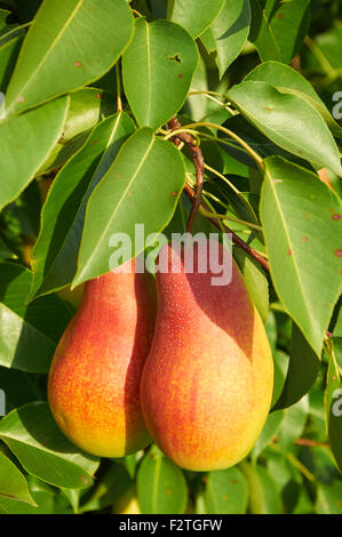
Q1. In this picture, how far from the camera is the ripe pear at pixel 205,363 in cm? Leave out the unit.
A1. 46.3

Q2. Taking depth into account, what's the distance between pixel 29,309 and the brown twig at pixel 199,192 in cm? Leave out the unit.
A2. 12.2

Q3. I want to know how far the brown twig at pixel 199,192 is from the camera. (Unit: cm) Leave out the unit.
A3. 48.6

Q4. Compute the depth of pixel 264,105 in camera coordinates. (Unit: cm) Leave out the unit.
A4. 49.4

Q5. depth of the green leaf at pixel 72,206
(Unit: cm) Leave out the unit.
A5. 48.0

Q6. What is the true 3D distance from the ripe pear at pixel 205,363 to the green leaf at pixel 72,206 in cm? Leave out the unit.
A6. 9.4

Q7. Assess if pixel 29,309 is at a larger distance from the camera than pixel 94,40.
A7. Yes

